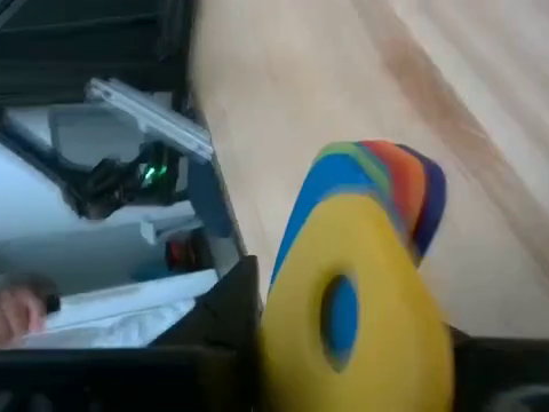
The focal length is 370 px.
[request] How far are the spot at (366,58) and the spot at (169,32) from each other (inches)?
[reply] I'd say 11.7 inches.
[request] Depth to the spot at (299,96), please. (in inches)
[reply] Approximately 7.1 inches.
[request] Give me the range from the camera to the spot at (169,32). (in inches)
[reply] 14.6 inches, roughly.
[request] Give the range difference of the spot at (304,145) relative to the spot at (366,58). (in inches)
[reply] 1.7 inches, approximately.
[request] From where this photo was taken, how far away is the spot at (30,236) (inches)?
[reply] The depth is 122.3 inches.
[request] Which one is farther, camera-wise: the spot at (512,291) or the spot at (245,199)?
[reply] It would be the spot at (245,199).
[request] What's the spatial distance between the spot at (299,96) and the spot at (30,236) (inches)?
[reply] Best guess: 143.3 inches.
